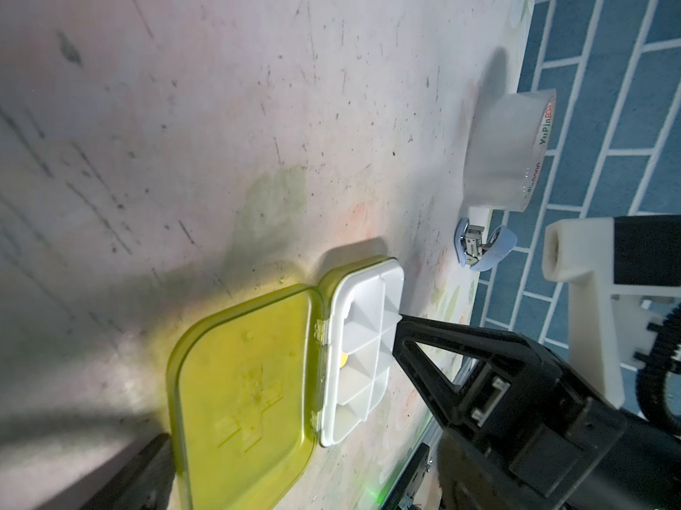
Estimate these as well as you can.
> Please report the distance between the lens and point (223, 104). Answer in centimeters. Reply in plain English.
The camera depth at point (223, 104) is 8.2 centimetres.
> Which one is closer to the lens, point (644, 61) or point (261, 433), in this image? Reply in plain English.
When point (644, 61) and point (261, 433) are compared by distance to the camera, the closer is point (261, 433).
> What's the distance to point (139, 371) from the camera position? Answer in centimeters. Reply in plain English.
As far as I can tell, point (139, 371) is 7.6 centimetres from the camera.
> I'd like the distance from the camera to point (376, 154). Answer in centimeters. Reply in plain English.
The camera is separated from point (376, 154) by 15.2 centimetres.
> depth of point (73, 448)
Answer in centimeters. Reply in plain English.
Seen from the camera, point (73, 448) lies at a depth of 6.5 centimetres.
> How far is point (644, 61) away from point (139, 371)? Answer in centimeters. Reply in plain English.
In the real scene, point (644, 61) and point (139, 371) are separated by 50.9 centimetres, point to point.
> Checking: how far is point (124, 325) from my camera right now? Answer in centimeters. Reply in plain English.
Point (124, 325) sits 7.0 centimetres from the camera.
